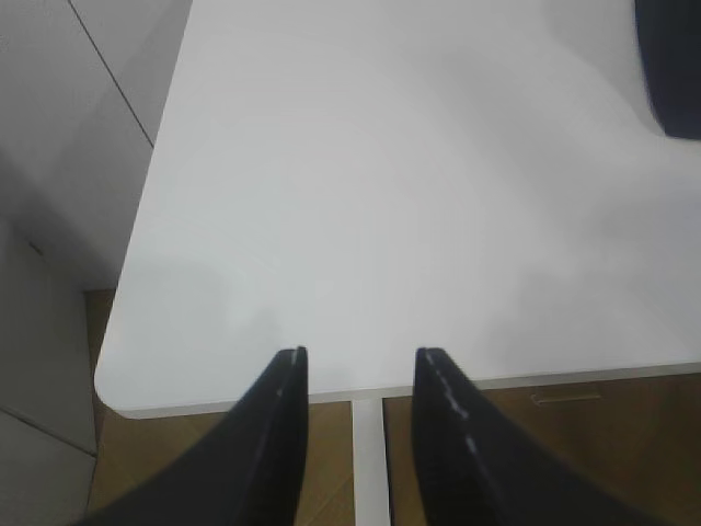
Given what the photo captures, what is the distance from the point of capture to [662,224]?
38.1 centimetres

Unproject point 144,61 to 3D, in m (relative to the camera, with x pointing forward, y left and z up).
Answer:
(0.740, 0.282, 0.251)

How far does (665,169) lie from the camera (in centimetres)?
40.9

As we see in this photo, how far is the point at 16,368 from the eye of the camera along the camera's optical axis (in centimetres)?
90.8

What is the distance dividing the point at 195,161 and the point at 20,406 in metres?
0.668

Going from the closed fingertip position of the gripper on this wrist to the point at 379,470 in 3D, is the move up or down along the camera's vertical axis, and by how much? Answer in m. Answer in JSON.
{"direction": "down", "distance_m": 0.370}

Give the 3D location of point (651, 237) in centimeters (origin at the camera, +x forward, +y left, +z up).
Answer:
(37.6, -20.8, 0.6)

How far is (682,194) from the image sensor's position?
0.393 m

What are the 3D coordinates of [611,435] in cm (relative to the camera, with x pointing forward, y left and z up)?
(100.0, -48.0, -34.9)

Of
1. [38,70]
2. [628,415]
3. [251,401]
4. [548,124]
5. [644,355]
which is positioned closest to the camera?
[251,401]

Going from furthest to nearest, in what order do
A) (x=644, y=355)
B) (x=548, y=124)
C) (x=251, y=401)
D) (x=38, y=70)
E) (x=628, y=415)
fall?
(x=628, y=415)
(x=38, y=70)
(x=548, y=124)
(x=644, y=355)
(x=251, y=401)

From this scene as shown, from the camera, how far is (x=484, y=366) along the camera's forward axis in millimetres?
338

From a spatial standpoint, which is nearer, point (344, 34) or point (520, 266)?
point (520, 266)

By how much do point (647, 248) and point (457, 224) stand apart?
0.129 metres

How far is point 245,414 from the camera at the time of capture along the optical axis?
88 mm

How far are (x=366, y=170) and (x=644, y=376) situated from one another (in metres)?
0.249

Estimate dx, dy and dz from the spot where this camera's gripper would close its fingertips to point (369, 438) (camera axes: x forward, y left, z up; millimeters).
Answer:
(880, -33, -326)

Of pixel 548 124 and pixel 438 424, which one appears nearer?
pixel 438 424

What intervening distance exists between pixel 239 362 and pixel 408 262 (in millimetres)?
137

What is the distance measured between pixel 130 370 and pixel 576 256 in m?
0.314

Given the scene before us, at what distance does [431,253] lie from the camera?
1.289ft

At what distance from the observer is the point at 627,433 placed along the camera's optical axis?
998mm

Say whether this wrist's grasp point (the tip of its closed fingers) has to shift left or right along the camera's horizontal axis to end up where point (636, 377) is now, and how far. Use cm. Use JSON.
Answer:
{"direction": "right", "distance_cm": 17.3}

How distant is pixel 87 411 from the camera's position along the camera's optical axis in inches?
43.09

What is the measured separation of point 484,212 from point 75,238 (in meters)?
0.868

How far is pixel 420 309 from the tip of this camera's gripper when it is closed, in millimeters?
251

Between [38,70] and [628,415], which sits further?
[628,415]
